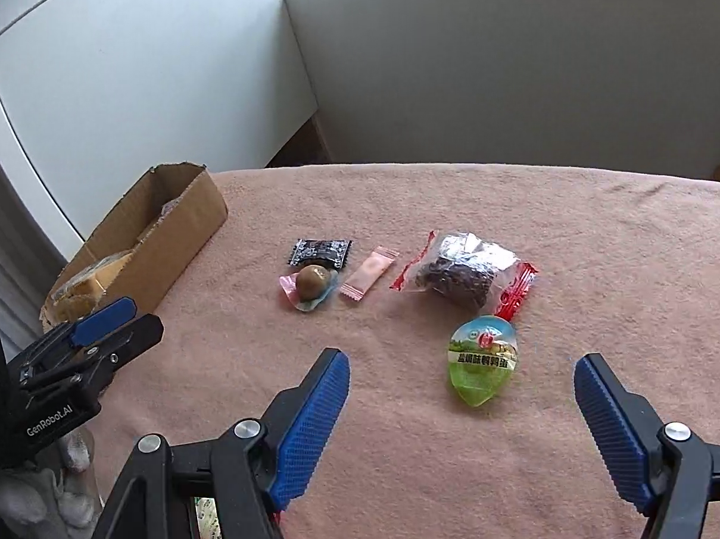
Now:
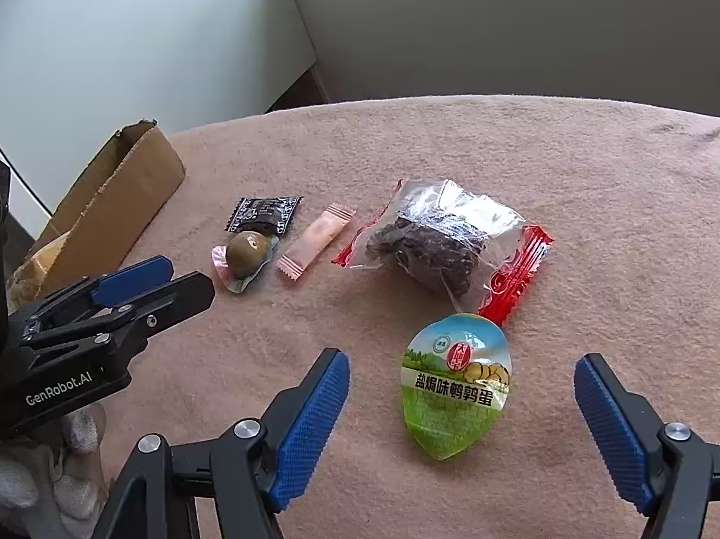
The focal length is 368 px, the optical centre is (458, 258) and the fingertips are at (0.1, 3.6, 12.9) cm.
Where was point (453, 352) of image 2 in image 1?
[482, 338]
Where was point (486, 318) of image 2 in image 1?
[500, 318]
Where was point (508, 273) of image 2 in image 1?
[510, 292]
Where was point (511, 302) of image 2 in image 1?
[513, 310]
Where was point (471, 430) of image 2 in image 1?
[495, 384]
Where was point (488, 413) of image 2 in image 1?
[505, 373]
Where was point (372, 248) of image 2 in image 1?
[420, 278]
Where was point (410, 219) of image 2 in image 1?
[448, 258]
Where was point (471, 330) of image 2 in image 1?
[491, 325]
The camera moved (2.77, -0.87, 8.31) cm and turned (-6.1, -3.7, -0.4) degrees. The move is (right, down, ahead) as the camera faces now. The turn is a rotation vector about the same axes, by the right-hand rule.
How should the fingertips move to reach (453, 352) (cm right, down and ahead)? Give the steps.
Same point in image 1: (482, 338)
Lens distortion: small
With the camera's turn undone = (482, 338) rotated by (6.1, 3.7, 0.4) degrees = (505, 298)
Disparity in y = 298 - 352 = -54 px
Pixels from centre = 298 - 258 = 40 px
Depth = (focal length * move down - pixels from centre * move ahead) / disparity = (368 * (-0.87) - 40 * 8.31) / (-54) = (-320.16 - 332.4) / (-54) = -652.56 / (-54) = 12.1 cm
Right of the camera = (x - centre x) * depth / focal length = (453 - 458) * 12.1 / 368 = -0.2 cm
Down from the camera = (y - centre y) * depth / focal length = (352 - 258) * 12.1 / 368 = 3.1 cm
Offset = (right, down, depth) - fingertips = (-0.2, 3.1, 12.1) - (0.1, 3.6, 12.9) = (-0.3, -0.5, -0.8) cm
Between the fingers? yes
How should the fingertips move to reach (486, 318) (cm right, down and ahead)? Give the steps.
Same point in image 1: (500, 318)
Lens distortion: small
With the camera's turn undone = (500, 318) rotated by (6.1, 3.7, 0.4) degrees = (523, 279)
Disparity in y = 279 - 318 = -39 px
Pixels from centre = 279 - 258 = 21 px
Depth = (focal length * move down - pixels from centre * move ahead) / disparity = (368 * (-0.87) - 21 * 8.31) / (-39) = (-320.16 - 174.51) / (-39) = -494.67 / (-39) = 12.7 cm
Right of the camera = (x - centre x) * depth / focal length = (486 - 458) * 12.7 / 368 = 1.0 cm
Down from the camera = (y - centre y) * depth / focal length = (318 - 258) * 12.7 / 368 = 2.1 cm
Offset = (right, down, depth) - fingertips = (1.0, 2.1, 12.7) - (0.1, 3.6, 12.9) = (0.9, -1.5, -0.2) cm
Between the fingers? maybe
